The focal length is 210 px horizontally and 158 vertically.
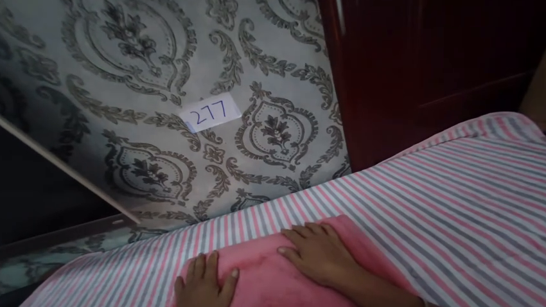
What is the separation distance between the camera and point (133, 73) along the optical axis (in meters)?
0.424

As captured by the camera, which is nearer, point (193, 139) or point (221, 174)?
point (193, 139)

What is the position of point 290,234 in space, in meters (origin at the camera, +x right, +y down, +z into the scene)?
(0.034, 0.206, 0.372)

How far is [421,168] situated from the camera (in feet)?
1.845

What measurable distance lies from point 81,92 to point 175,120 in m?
0.175

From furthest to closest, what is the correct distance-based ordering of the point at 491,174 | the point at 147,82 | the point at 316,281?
the point at 491,174
the point at 147,82
the point at 316,281

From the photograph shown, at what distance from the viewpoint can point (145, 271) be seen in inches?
17.42

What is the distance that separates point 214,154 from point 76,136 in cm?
29.7

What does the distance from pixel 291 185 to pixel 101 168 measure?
510 mm

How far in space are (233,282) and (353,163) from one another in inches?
20.35

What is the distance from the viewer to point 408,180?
521mm

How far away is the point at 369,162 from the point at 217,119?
466 millimetres

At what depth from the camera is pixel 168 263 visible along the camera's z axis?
44.8 centimetres

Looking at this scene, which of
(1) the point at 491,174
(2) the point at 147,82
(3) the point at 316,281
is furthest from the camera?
(1) the point at 491,174

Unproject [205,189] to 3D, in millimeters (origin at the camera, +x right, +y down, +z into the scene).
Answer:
(-196, 141, 576)

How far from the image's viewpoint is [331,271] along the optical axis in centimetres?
27.0

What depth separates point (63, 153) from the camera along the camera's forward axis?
45.7 cm

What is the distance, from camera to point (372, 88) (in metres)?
0.509

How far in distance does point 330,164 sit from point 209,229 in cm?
42.9

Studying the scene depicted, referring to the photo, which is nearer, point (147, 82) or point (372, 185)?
point (147, 82)

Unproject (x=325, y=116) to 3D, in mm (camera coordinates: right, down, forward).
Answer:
(132, -120, 559)

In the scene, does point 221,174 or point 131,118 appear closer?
point 131,118

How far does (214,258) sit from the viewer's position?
0.366 metres
